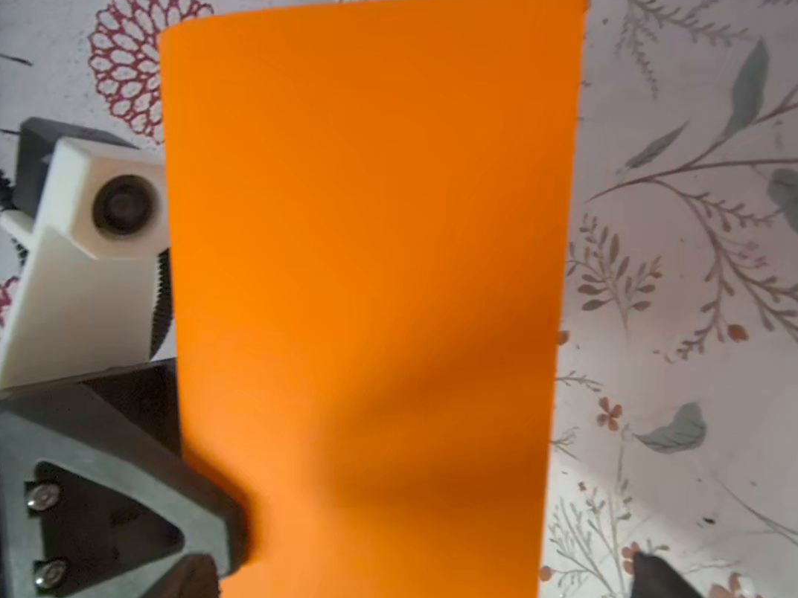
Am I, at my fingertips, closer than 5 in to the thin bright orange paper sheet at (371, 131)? yes
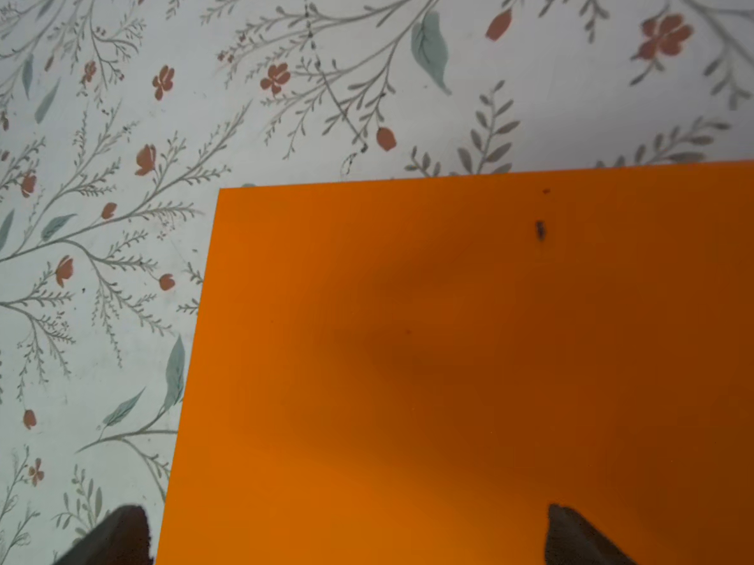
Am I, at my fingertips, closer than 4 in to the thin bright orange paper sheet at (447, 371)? yes
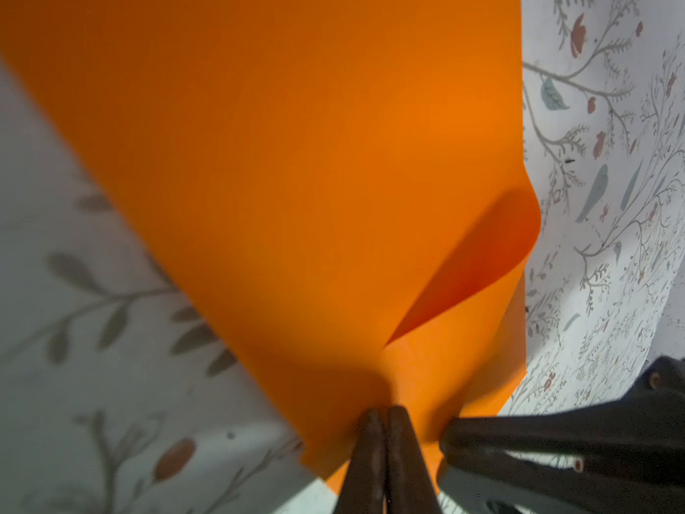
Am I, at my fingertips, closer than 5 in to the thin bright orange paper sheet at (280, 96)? yes
